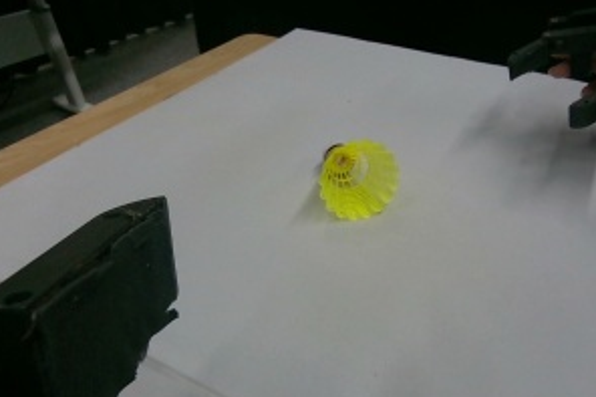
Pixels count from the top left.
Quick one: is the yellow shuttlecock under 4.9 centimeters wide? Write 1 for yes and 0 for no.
0
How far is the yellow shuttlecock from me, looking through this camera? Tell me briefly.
Around 34.9 centimeters.
